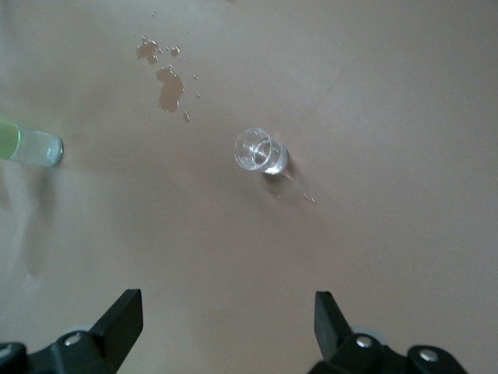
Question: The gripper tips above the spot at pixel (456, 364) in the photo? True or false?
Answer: True.

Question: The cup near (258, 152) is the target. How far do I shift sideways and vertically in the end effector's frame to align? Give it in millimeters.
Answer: It's 23 millimeters right and 79 millimeters up.

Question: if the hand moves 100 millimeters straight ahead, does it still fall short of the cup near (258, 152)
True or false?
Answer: True.

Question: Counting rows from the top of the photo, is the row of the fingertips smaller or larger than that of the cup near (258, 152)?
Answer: The row number is larger for the fingertips.

